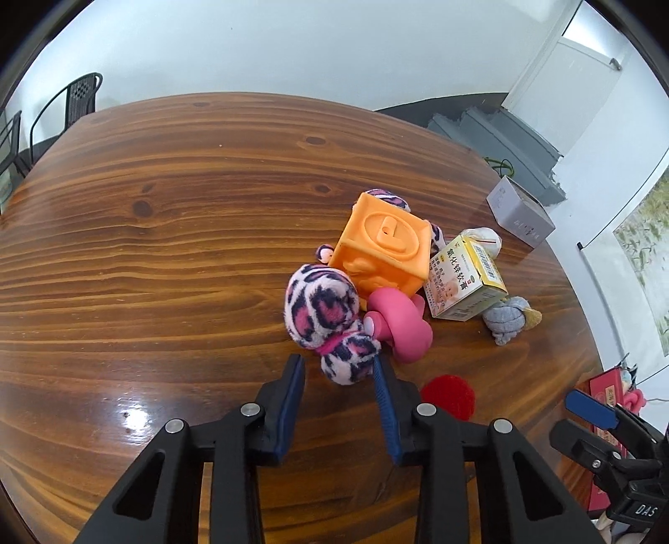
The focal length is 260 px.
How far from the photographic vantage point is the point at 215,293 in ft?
0.511

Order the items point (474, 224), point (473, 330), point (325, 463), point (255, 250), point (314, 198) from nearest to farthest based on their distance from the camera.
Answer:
point (325, 463) → point (255, 250) → point (473, 330) → point (314, 198) → point (474, 224)

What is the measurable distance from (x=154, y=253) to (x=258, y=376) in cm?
12.1

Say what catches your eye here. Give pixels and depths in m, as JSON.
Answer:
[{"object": "orange cube", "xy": [383, 247], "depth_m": 0.144}, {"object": "yellow medicine box", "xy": [464, 278], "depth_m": 0.165}, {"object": "pink knotted toy", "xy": [397, 322], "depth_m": 0.121}, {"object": "red pompom", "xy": [450, 393], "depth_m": 0.133}, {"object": "pink leopard-print plush", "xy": [320, 310], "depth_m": 0.112}, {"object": "wooden table", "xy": [146, 209], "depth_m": 0.170}]

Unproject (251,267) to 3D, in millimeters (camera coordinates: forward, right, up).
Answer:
(174, -61, 19)

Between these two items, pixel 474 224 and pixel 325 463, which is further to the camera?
pixel 474 224

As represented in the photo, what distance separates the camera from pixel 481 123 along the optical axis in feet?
4.143

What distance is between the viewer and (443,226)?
27.6cm

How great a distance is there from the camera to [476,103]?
1.288 metres

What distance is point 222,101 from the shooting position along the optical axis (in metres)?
0.311

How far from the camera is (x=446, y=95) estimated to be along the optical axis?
4.162ft

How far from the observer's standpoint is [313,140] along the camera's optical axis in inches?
11.66

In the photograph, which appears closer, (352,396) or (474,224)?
(352,396)

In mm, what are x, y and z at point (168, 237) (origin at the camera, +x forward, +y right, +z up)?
(165, -132, 44)

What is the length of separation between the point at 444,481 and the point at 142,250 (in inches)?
8.64

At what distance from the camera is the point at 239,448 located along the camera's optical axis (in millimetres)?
61

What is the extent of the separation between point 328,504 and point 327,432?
4.5 centimetres
